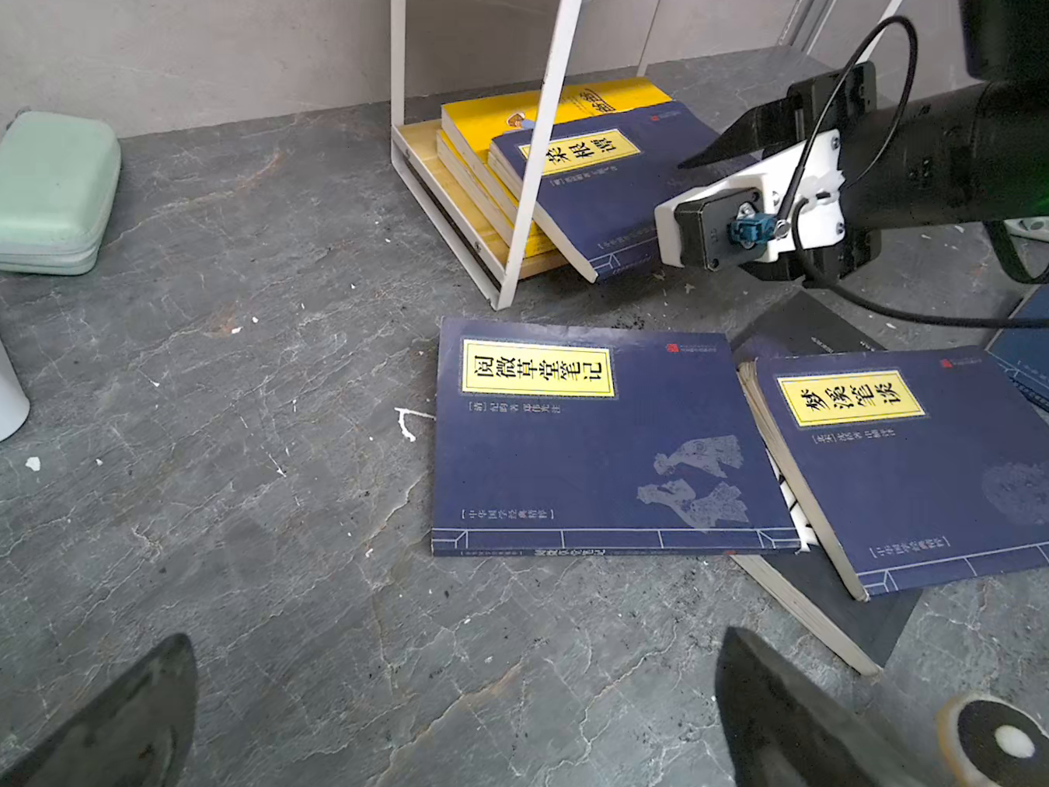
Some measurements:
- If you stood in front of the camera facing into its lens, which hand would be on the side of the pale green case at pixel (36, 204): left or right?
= right
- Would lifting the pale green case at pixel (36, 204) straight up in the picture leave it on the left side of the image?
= yes
